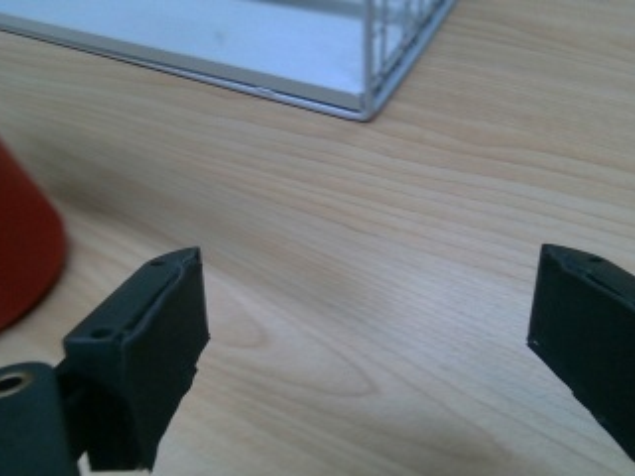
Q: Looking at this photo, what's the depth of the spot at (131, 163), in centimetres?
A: The spot at (131, 163) sits about 20.7 centimetres away.
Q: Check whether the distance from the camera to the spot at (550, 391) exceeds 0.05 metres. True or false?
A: true
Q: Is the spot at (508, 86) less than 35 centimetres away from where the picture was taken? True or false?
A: true
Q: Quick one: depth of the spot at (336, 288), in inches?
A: 6.2 inches.
